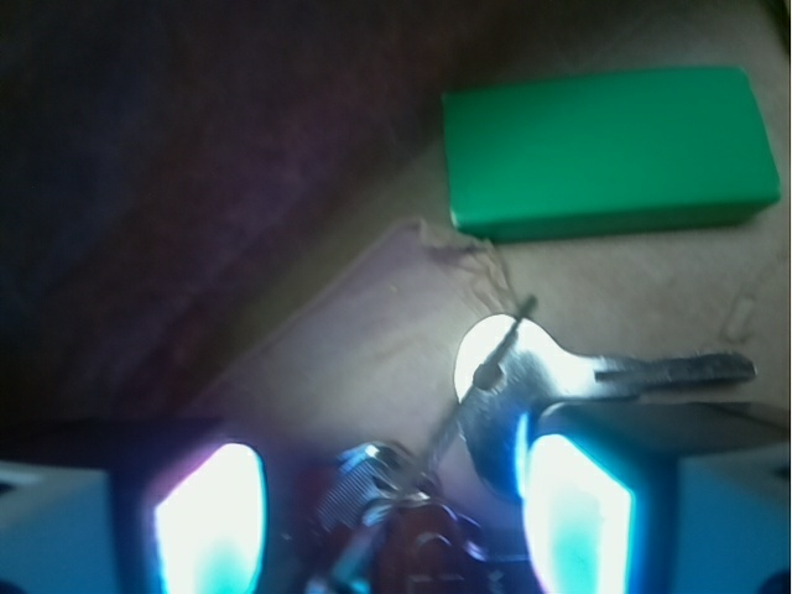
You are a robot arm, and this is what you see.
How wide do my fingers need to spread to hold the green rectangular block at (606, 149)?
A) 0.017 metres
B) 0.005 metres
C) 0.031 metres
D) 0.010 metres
C) 0.031 metres

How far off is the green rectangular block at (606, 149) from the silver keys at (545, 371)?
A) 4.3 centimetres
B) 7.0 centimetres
A) 4.3 centimetres

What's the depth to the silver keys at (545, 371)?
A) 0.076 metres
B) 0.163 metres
A) 0.076 metres

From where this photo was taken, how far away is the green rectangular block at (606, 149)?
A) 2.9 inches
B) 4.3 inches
A) 2.9 inches

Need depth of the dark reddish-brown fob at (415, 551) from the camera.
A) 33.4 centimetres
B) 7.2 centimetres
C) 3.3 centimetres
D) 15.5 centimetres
B) 7.2 centimetres

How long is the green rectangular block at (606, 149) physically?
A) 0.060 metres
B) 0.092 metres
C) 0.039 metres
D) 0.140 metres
A) 0.060 metres

